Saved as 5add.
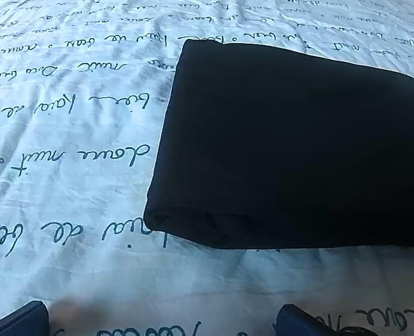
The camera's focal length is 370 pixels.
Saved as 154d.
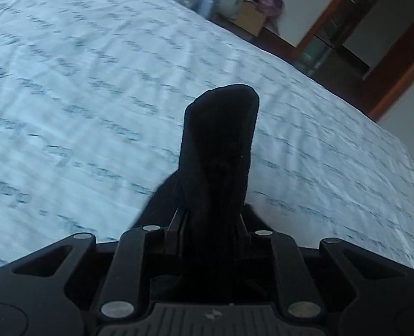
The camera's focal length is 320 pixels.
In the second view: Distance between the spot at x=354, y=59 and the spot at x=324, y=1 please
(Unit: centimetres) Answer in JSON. {"estimate_cm": 175.3}
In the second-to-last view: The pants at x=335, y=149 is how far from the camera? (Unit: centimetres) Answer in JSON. {"estimate_cm": 21.4}
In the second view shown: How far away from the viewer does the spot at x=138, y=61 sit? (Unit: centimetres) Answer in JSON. {"estimate_cm": 47.7}
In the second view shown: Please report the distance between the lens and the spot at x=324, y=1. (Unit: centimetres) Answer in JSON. {"estimate_cm": 225.0}
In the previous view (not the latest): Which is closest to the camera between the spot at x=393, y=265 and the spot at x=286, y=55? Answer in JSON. {"estimate": "spot at x=393, y=265"}
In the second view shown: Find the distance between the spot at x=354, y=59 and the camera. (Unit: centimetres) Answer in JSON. {"estimate_cm": 370.6}
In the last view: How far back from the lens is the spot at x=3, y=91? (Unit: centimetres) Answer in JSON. {"estimate_cm": 30.9}
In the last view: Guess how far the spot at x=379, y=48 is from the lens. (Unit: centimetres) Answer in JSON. {"estimate_cm": 350.4}
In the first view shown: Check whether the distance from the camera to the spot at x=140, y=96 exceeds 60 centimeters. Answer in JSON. {"estimate": false}
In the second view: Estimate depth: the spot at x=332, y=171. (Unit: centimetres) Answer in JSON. {"estimate_cm": 54.7}
